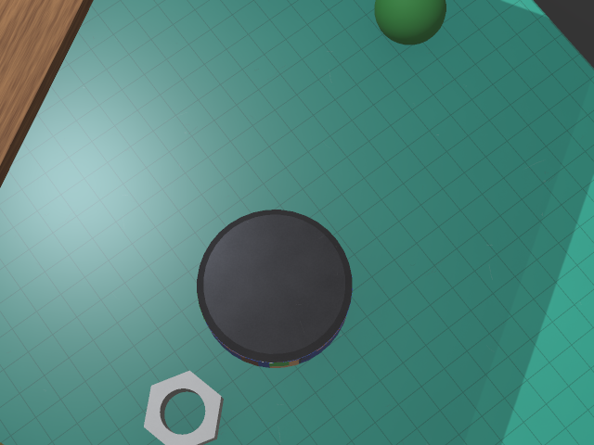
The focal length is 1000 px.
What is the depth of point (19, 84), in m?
0.59
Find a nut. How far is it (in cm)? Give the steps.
Position in the image: (163, 397)
Edges: (148, 403), (220, 414)
Apparent size = √((220 − 148)² + (414 − 403)²) = 73 px
Actual size ≈ 3.9 cm
Distance from the camera = focal length × actual size ÷ apparent size = 1000 × 3.9 ÷ 73 = 53.4 cm
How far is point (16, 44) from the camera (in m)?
0.60
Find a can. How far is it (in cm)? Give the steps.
Position in the image: (275, 288)
Edges: (274, 209), (274, 367)
Apparent size = 367 − 209 = 158 px
Actual size ≈ 8.6 cm
Distance from the camera = focal length × actual size ÷ apparent size = 1000 × 8.6 ÷ 158 = 54.4 cm
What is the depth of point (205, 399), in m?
0.54
